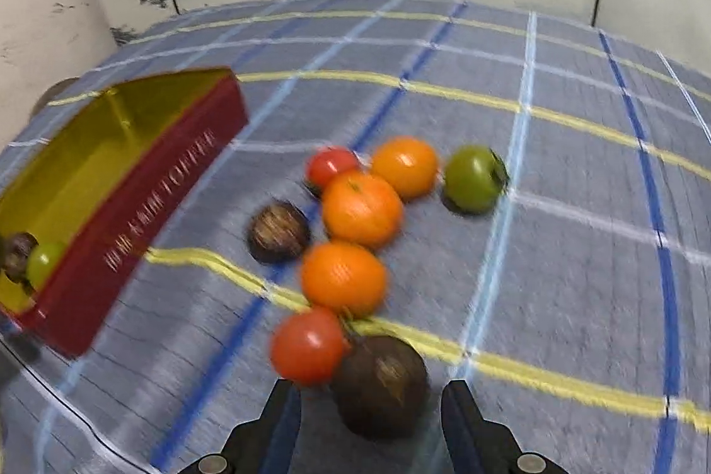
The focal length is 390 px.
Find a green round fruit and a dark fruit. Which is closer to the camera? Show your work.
Green round fruit: pixel (474, 171), depth ~ 18.5 cm
Dark fruit: pixel (380, 384), depth ~ 13.0 cm
Comparison: 13.0 < 18.5
Closer to the camera: dark fruit
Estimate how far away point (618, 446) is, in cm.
13.1
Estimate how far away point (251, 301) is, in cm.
18.7
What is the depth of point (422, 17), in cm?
40.7
